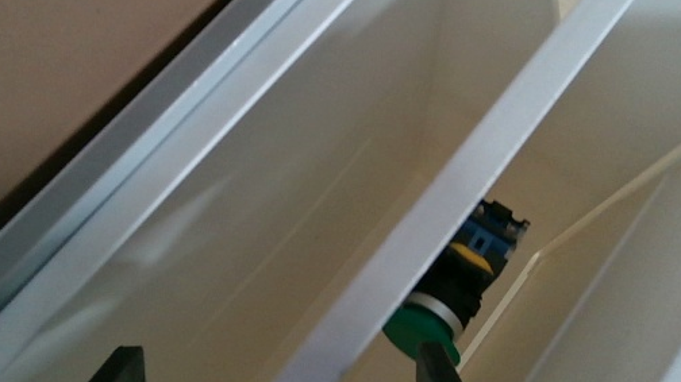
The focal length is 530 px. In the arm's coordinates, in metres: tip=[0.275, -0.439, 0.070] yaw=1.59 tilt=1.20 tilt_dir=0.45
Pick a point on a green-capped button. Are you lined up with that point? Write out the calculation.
Green-capped button: pixel (429, 328)
Spot straight below the gripper: (167, 250)
Offset right in the image: about 0.053 m
Offset up in the image: about -0.054 m
Image right, in the arm's axes = (cos(yaw), sin(yaw)) = (cos(1.59), sin(1.59)) = (-0.019, 1.000)
Image up, in the arm's axes = (-sin(yaw), cos(yaw)) = (-1.000, -0.019)
Move = offset right * image right + offset up * image up = 0.053 * (-0.019, 1.000) + (-0.054) * (-1.000, -0.019) = (0.053, 0.054) m
Goal = tip + move = (0.275, -0.439) + (0.053, 0.054) = (0.328, -0.385) m
Length of the move = sqrt(0.053^2 + 0.054^2) = 0.076 m
Lined up (within 0.02 m)? 0.076 >= 0.02, so no
